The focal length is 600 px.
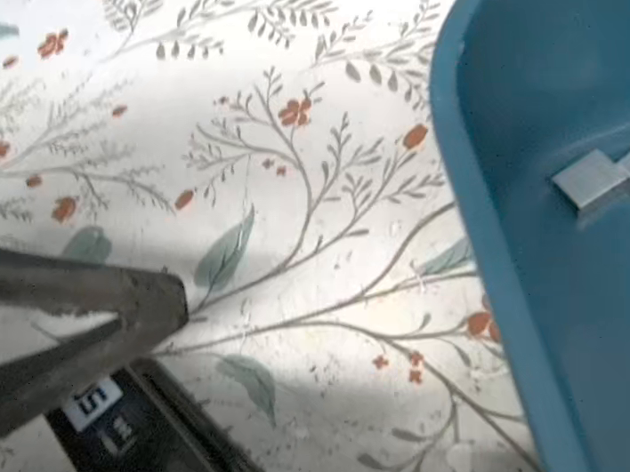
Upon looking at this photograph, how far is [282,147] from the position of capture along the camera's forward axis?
22.1 centimetres

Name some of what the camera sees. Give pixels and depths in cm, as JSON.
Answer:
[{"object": "blue tray", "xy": [504, 60], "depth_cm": 14.9}, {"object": "black stapler", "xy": [152, 449], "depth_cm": 14.6}]

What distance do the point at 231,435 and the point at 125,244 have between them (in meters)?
0.08

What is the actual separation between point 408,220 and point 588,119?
57 millimetres

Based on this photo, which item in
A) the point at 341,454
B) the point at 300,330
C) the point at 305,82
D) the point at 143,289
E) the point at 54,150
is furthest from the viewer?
the point at 54,150

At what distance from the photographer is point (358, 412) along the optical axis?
0.529ft

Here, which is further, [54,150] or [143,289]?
[54,150]

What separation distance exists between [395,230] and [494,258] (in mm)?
85

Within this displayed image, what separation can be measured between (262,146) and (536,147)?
0.315 feet

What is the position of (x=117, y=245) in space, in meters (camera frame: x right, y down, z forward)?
(-0.072, 0.004, 0.218)

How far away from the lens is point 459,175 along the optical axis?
0.377ft

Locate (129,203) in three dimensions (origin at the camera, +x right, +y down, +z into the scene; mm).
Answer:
(-70, -10, 228)

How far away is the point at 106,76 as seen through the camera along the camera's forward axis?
0.27 metres

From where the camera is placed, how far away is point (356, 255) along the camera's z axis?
0.19 m

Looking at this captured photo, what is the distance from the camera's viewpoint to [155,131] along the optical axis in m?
0.24

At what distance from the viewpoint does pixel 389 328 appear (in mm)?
172

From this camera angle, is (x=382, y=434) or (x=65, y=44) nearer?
(x=382, y=434)

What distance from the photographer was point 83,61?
0.923 feet
